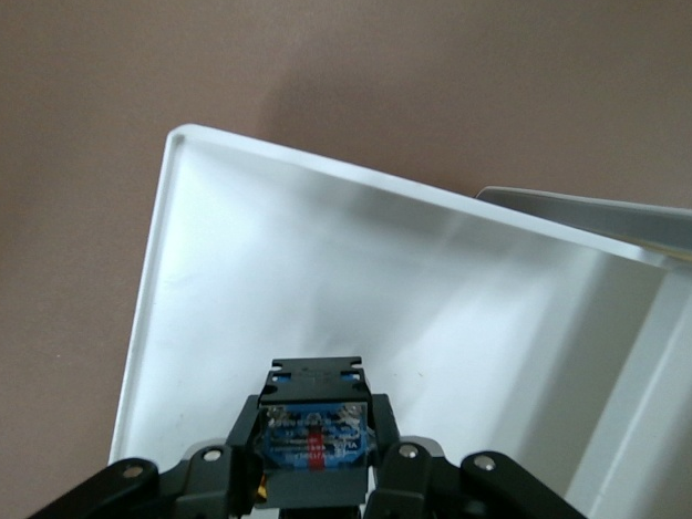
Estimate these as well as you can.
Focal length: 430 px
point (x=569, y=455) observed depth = 18 cm
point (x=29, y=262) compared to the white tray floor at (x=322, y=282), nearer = The white tray floor at (x=322, y=282)
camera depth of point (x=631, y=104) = 28 cm
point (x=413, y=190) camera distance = 13 cm
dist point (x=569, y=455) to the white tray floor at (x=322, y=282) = 13 cm
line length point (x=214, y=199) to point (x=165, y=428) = 10 cm
